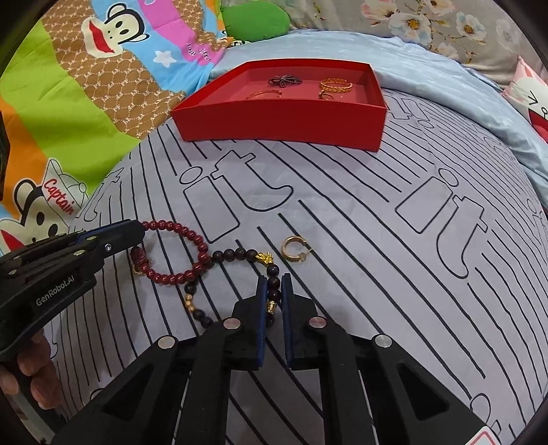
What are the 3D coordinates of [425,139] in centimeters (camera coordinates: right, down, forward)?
(18.4, -11.0, 19.3)

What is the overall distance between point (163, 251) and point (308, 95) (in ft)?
0.977

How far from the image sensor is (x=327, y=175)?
0.174 meters

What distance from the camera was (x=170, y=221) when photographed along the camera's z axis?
0.161 metres

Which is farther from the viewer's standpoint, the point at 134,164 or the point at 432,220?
the point at 134,164

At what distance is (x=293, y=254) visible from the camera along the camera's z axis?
139mm

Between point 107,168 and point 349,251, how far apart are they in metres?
0.388

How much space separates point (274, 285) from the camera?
0.127 metres

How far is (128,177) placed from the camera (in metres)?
0.225

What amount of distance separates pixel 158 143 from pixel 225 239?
0.721 ft

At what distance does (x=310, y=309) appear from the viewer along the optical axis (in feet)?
0.299

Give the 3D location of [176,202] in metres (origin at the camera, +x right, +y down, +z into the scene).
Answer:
(-0.092, -0.026, 0.183)

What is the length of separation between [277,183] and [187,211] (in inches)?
3.20

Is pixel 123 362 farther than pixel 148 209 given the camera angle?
No

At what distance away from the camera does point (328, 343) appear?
0.222ft

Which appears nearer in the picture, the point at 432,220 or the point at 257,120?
the point at 432,220

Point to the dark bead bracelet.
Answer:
[240,255]

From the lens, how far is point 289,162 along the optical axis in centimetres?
18.9
